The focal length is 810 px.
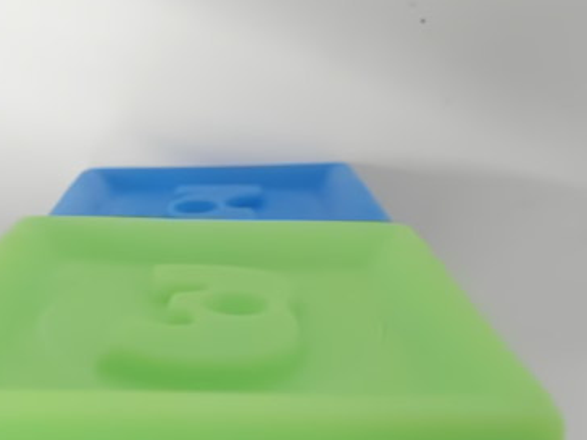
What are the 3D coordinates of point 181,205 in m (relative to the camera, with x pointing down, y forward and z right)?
(-0.003, 0.142, -0.020)

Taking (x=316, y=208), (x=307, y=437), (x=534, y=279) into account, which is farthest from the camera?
(x=534, y=279)

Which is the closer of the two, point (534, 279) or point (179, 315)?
point (179, 315)

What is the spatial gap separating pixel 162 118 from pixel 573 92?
0.08 meters

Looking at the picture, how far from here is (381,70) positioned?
6.37 inches

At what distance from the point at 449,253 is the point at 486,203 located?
0.01 meters

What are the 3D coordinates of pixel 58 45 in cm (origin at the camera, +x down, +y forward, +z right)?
(-3.4, 15.6, -4.5)

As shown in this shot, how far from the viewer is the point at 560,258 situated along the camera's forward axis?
0.570 feet

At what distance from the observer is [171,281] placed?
0.10m

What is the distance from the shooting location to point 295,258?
0.11 metres

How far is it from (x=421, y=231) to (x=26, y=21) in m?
0.09

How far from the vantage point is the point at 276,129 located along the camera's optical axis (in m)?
0.16

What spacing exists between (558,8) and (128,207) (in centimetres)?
8.9

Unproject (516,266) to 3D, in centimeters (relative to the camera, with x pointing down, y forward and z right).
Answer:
(1.0, 17.3, 4.6)

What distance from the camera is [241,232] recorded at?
0.361 feet

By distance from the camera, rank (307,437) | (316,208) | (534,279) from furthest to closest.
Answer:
(534,279)
(316,208)
(307,437)

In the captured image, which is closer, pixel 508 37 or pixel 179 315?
pixel 179 315

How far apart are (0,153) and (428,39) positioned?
8.7 cm

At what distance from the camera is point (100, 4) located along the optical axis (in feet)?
0.51

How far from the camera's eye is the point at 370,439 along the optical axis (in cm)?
7.3

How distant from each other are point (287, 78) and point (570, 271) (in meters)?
0.07

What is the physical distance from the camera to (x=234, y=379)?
7.9cm

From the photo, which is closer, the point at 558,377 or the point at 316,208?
the point at 316,208
